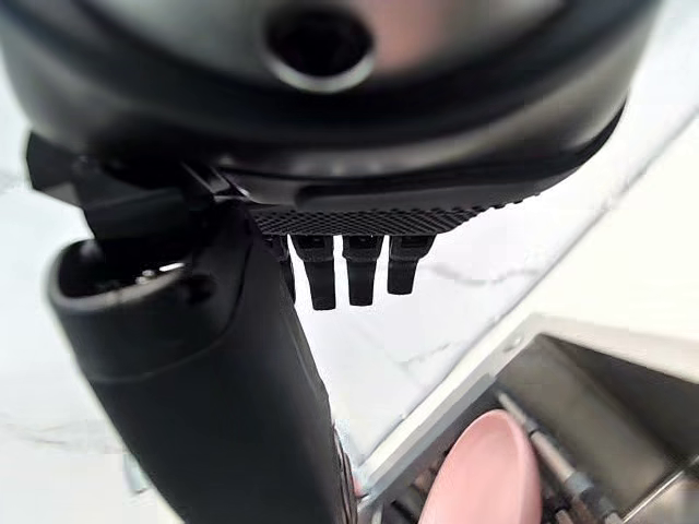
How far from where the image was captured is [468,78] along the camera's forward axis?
4.6 cm

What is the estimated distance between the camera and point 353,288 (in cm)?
18.7

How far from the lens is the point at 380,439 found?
58.7 centimetres

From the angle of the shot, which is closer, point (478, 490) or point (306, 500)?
point (306, 500)

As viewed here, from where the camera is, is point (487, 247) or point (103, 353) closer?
point (103, 353)

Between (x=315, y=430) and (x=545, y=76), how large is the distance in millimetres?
82

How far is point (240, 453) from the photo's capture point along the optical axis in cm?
6.4

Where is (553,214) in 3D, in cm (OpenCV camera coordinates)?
(30.1, -8.8, 48.2)

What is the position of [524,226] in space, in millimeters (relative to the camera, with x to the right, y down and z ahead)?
(265, -72, 493)

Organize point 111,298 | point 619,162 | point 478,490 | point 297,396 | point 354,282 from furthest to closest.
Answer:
point 619,162 > point 478,490 > point 354,282 > point 297,396 > point 111,298

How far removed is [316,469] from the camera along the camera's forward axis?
7.9 cm

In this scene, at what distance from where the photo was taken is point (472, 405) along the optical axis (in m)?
0.38

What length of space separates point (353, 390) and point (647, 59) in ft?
2.15

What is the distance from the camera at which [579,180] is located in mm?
469

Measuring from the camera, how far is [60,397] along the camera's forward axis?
0.50 m

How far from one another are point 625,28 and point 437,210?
0.04 metres

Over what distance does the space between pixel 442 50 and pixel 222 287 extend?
0.156 ft

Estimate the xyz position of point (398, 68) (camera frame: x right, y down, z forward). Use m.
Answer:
(0.007, -0.028, 0.045)

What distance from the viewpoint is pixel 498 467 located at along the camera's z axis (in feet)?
0.97

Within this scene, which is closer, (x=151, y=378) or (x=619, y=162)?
(x=151, y=378)

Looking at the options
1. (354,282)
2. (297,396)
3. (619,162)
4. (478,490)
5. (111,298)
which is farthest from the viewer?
(619,162)

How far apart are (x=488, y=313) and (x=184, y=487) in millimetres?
521
